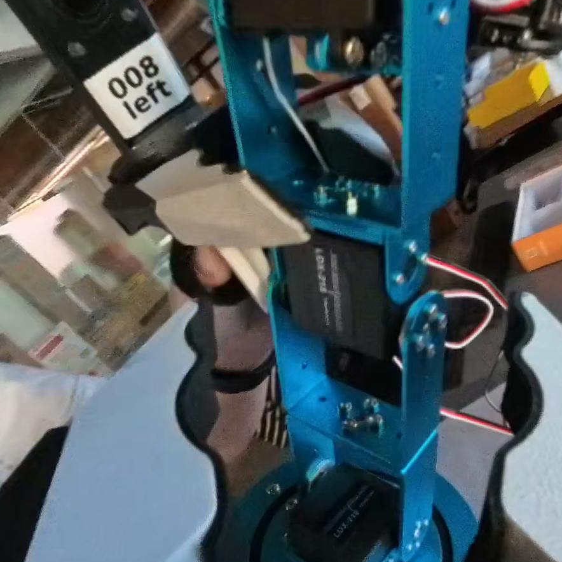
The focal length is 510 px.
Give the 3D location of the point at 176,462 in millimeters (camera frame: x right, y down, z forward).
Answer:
(-16, 29, 82)

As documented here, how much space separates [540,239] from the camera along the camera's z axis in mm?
1057

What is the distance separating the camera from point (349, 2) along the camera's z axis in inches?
4.40

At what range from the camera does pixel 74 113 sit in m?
5.096

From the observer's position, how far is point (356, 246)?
5.53 inches

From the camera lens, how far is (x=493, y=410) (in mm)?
341

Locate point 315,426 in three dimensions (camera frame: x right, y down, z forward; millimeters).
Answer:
(15, 57, 194)

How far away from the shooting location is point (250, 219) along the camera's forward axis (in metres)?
0.141

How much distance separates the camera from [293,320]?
0.182m

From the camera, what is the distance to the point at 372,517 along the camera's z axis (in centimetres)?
20.0

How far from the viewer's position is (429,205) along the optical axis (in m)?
0.130

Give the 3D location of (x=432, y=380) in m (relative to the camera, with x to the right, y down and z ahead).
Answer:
(0.051, 0.033, 0.160)
